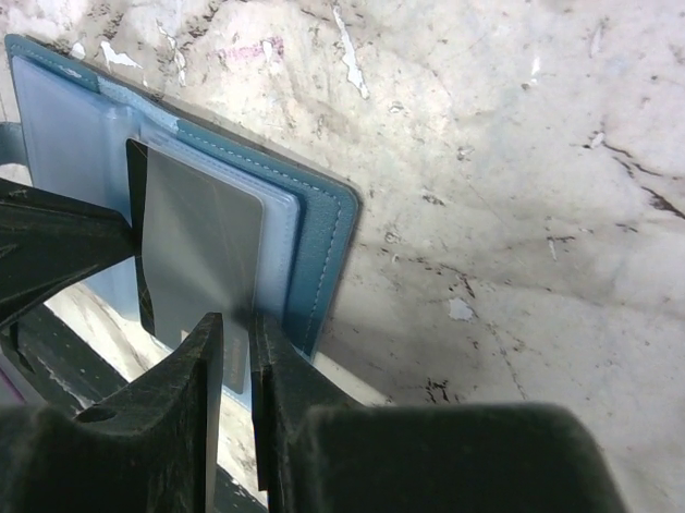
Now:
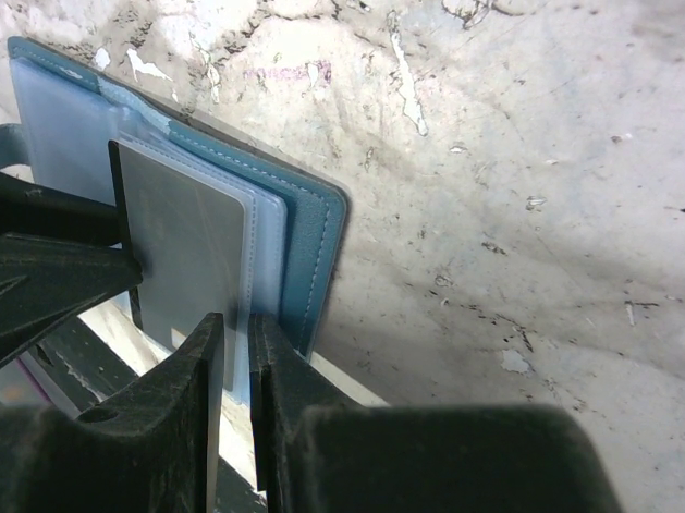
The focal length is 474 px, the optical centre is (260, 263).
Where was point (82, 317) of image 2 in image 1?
[61, 315]
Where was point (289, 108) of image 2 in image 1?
[248, 85]
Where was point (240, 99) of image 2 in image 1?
[204, 80]
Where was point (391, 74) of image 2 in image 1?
[335, 44]
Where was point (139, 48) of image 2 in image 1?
[112, 40]
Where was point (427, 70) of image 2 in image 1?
[365, 37]
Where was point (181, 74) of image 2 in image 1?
[150, 61]
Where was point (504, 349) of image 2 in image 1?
[450, 298]
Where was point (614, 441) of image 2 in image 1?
[551, 377]
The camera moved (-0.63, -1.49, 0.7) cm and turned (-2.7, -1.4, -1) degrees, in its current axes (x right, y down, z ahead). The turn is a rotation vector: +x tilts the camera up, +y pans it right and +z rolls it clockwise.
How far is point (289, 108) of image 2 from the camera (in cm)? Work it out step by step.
Match in image 1: (248, 85)
Lens distortion: small
Without the rotation = (248, 85) rotated by (2.7, 1.4, 1) degrees = (263, 59)
Shift in y = 59 - 108 = -49 px
Pixels from centre = 59 - 263 = -204 px
Depth = (focal length * move down - pixels from centre * move ahead) / shift = (474 * (-1.49) - (-204) * 0.7) / (-49) = (-706.26 - (-142.8)) / (-49) = -563.46 / (-49) = 11.5 cm
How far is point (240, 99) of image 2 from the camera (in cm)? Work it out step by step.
Match in image 1: (204, 80)
Lens distortion: small
Without the rotation = (204, 80) rotated by (2.7, 1.4, 1) degrees = (218, 53)
Shift in y = 53 - 99 = -46 px
Pixels from centre = 53 - 263 = -210 px
Depth = (focal length * move down - pixels from centre * move ahead) / shift = (474 * (-1.49) - (-210) * 0.7) / (-46) = (-706.26 - (-147)) / (-46) = -559.26 / (-46) = 12.2 cm
